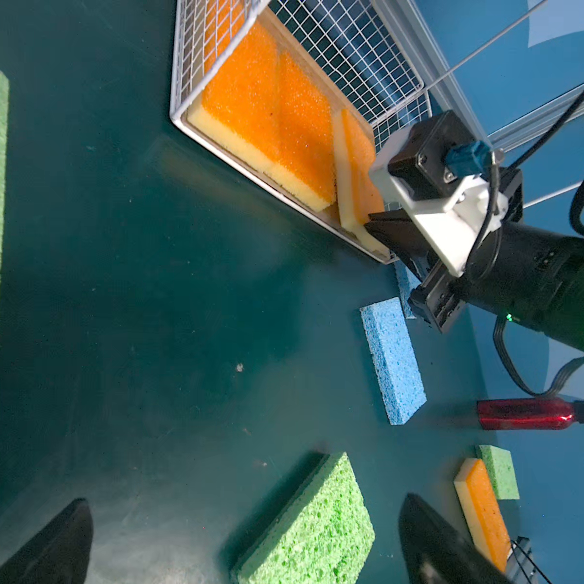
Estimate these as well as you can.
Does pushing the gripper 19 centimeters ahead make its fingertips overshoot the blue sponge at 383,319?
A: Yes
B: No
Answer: B: No
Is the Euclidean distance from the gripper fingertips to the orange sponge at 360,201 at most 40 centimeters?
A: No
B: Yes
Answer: B: Yes
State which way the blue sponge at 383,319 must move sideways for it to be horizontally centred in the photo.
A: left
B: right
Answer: A: left
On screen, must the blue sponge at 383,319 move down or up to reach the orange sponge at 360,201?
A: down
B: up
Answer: B: up
